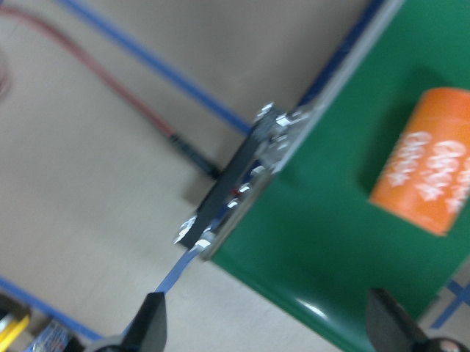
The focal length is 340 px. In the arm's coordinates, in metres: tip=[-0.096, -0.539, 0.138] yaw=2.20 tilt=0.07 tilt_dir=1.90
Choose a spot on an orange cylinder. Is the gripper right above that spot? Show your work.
Orange cylinder: pixel (423, 183)
Spot straight below the gripper: (248, 247)
Offset right in the picture ≈ 0.107 m
Offset up in the picture ≈ 0.043 m
Picture right, in the arm's axes = (cos(yaw), sin(yaw)) = (cos(2.20), sin(2.20)) = (-0.589, 0.808)
Picture up, in the arm's axes = (-sin(yaw), cos(yaw)) = (-0.808, -0.589)
Move = offset right × picture right + offset up × picture up = 0.107 × (-0.589, 0.808) + 0.043 × (-0.808, -0.589) = (-0.098, 0.061) m
Target = tip + move = (-0.096, -0.539) + (-0.098, 0.061) = (-0.194, -0.478) m
Length of the move = √((-0.098)² + 0.061²) = 0.115 m
Lined up (within 0.02 m)? 0.115 ≥ 0.02, so no
